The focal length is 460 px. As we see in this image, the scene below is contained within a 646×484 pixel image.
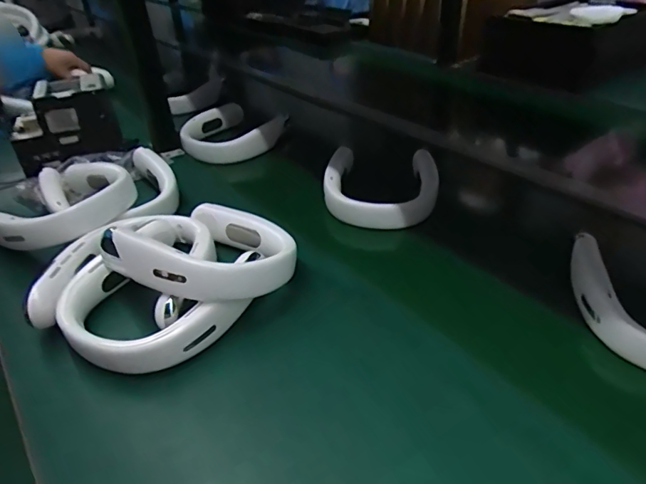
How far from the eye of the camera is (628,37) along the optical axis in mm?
1241

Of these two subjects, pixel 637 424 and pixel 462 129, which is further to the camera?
pixel 462 129

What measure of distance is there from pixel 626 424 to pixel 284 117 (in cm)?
80.3

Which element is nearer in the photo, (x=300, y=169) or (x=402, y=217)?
(x=402, y=217)

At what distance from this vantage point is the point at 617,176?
4.963 feet

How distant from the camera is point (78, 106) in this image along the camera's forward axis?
0.816 metres

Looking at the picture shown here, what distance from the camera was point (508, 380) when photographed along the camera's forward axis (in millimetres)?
484

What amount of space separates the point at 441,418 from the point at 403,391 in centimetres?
4.6

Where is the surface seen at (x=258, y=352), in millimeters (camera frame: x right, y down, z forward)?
(-70, 121, 503)

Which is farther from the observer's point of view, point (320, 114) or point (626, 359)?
point (320, 114)

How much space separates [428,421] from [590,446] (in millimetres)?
157

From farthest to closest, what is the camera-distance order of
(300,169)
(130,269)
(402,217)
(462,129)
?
(462,129) → (300,169) → (402,217) → (130,269)

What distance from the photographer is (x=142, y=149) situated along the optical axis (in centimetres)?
78.0

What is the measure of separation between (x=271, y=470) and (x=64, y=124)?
69.0 centimetres

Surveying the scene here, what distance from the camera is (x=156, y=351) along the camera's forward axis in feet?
1.522

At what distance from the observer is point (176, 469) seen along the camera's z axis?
391 mm

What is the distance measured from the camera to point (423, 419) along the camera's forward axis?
471 mm

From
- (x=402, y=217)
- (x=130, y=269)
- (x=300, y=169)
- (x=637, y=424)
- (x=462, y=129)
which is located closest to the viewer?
(x=637, y=424)

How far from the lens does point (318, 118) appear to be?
3.555 ft

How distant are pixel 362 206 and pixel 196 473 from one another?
419mm

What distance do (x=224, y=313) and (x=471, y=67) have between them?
112.0 cm

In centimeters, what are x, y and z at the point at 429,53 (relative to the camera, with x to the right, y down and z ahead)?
(34.4, -61.2, 149.0)

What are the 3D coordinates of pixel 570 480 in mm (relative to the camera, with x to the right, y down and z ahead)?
(238, 229, 441)
